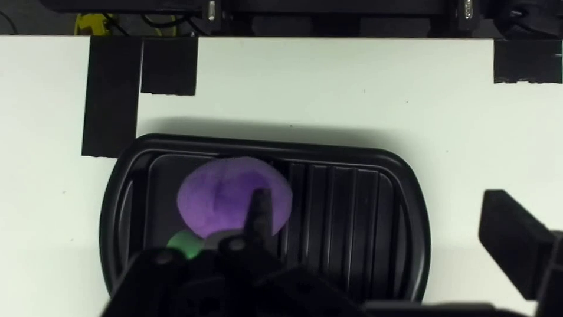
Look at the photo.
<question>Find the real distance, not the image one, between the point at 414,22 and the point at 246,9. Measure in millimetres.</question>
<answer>Roughly 157 millimetres in a straight line.</answer>
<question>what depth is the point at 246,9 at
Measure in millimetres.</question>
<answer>That's 410 millimetres.</answer>
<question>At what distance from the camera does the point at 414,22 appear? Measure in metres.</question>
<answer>0.392 metres from the camera.</answer>
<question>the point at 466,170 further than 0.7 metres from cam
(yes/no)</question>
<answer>no</answer>
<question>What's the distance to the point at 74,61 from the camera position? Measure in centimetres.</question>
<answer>The point at 74,61 sits about 39.0 centimetres away.</answer>
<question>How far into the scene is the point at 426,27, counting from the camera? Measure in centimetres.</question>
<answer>That's 39.1 centimetres.</answer>
